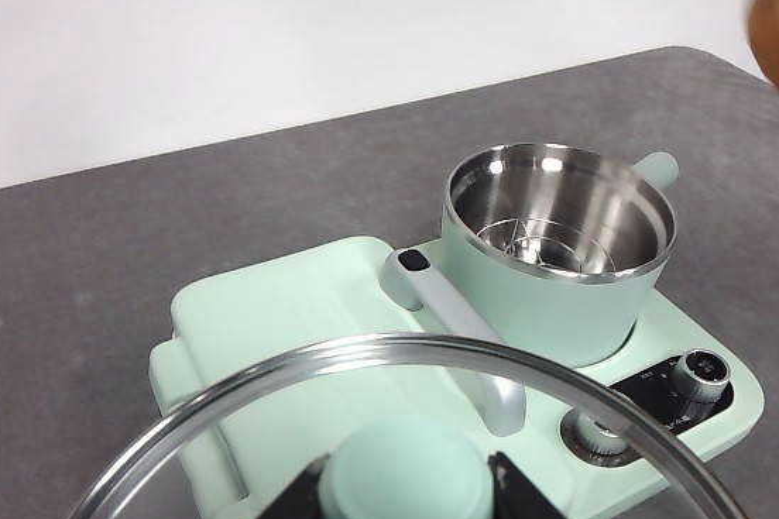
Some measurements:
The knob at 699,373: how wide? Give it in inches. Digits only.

1.4

